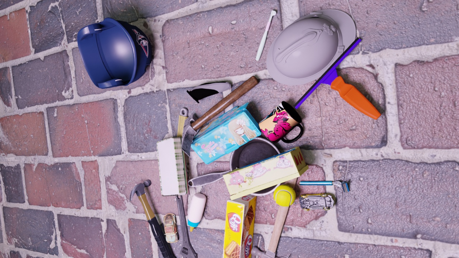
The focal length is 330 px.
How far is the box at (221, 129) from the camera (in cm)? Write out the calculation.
Opposite edges: (194, 151), (253, 117)
Physical size ≈ 22.2 cm
Size in the image = √((253 - 194)² + (151 - 117)²) = 68 px
Distance from the camera = focal length × physical size / size in the image = 330 × 22.2 / 68 = 107.7 cm
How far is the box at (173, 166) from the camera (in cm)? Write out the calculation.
Opposite edges: (169, 138), (174, 195)
Physical size ≈ 20.5 cm
Size in the image = √((174 - 169)² + (195 - 138)²) = 57 px
Distance from the camera = focal length × physical size / size in the image = 330 × 20.5 / 57 = 118.7 cm
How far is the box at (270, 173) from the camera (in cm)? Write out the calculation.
Opposite edges: (226, 187), (304, 159)
Physical size ≈ 23.9 cm
Size in the image = √((304 - 226)² + (187 - 159)²) = 83 px
Distance from the camera = focal length × physical size / size in the image = 330 × 23.9 / 83 = 95.0 cm
